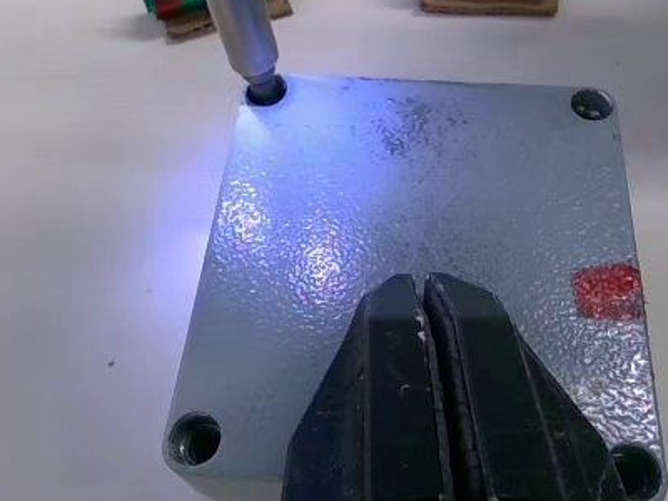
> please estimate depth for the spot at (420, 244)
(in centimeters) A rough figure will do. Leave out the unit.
11
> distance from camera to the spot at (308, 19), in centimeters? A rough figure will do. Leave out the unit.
22
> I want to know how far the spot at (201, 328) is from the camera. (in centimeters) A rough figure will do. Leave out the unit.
11
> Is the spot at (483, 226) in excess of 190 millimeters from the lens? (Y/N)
N
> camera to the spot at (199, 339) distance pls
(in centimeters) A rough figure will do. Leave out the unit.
10
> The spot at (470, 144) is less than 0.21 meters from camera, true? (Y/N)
Y
